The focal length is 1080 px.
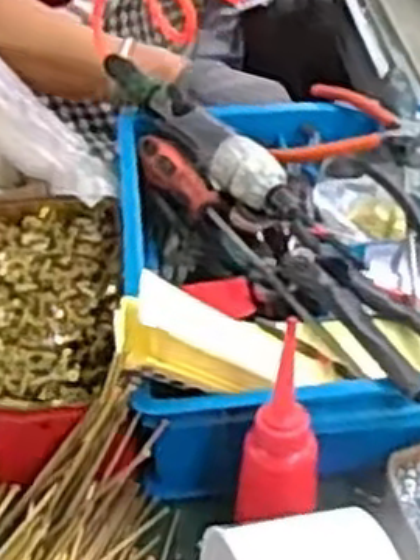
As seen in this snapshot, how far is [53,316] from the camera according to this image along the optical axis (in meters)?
0.784

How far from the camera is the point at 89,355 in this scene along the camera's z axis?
2.471 ft

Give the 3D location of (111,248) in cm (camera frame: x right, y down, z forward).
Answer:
(-7.4, -2.3, 82.5)

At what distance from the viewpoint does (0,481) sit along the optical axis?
65.4cm

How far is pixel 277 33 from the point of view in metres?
1.808

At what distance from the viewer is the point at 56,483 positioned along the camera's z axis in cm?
65.0

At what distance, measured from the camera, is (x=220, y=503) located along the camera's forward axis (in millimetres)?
689

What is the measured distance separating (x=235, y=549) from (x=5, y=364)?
0.829 ft

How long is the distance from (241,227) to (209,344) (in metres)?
0.181

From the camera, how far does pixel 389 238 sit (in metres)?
0.850

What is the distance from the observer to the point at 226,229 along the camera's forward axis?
0.803 m

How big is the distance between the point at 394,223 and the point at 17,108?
0.307 meters

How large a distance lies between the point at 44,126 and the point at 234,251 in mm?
187

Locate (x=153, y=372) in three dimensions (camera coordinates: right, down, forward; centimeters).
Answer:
(-3.4, 5.6, 64.3)

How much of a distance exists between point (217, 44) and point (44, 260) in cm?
105.0

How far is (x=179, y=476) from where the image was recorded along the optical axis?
0.698m

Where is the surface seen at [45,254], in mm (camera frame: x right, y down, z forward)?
(-124, -19, 829)
